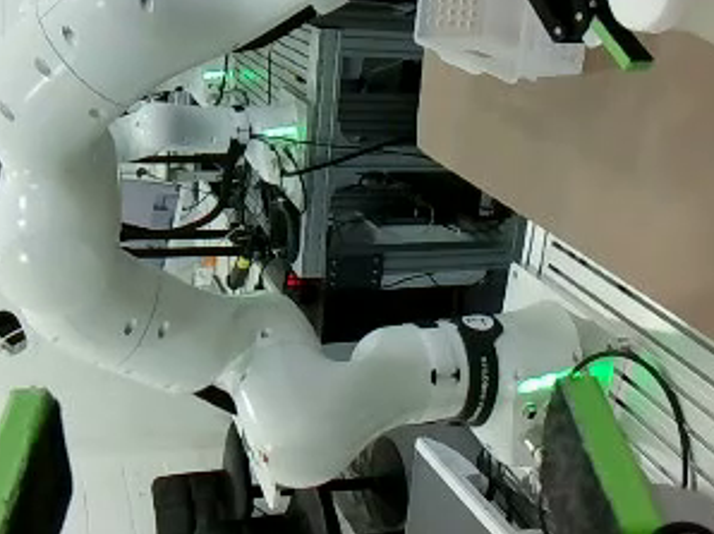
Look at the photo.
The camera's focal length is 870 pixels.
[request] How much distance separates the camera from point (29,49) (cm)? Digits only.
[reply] 61
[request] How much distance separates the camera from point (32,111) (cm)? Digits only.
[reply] 62
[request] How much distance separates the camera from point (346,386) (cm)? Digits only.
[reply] 85
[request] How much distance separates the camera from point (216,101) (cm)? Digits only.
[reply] 255
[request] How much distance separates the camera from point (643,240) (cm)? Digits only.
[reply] 68
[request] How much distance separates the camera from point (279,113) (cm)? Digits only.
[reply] 198
